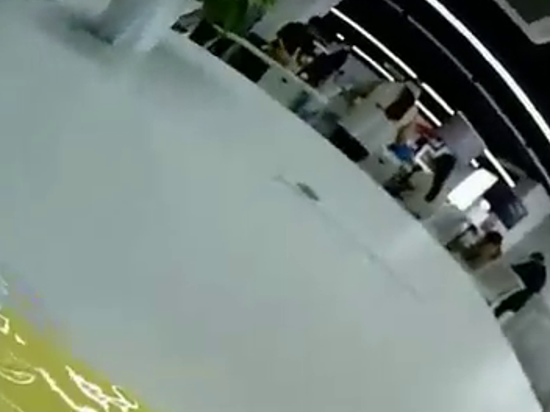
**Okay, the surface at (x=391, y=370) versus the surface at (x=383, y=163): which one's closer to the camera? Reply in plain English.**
Out of the surface at (x=391, y=370) and the surface at (x=383, y=163), closest to the camera is the surface at (x=391, y=370).

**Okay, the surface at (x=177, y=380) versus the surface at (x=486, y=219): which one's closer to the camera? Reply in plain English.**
Out of the surface at (x=177, y=380) and the surface at (x=486, y=219), closest to the camera is the surface at (x=177, y=380).

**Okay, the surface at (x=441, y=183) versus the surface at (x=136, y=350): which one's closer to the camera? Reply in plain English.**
Out of the surface at (x=441, y=183) and the surface at (x=136, y=350), closest to the camera is the surface at (x=136, y=350).

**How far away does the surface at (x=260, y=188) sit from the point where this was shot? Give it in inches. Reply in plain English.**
Looking through the camera, the surface at (x=260, y=188) is about 14.5 inches away.

